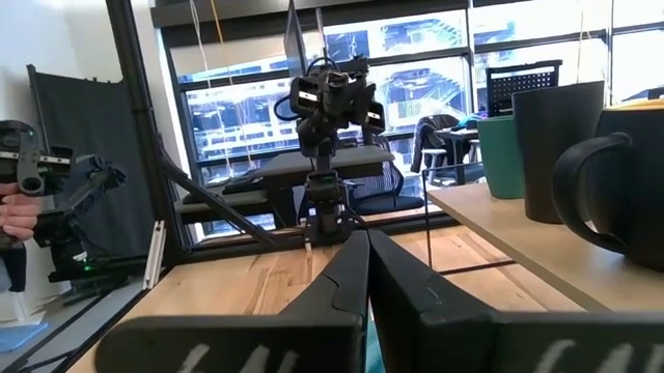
What's the camera depth reading for the spot at (224, 141)?
=> Around 3.79 m
Roughly how far is the spot at (618, 242) from the spot at (461, 111) in the actual scene?
=> Around 3.94 m
closest to cam between the spot at (265, 167) and the spot at (618, 242)?
=> The spot at (618, 242)
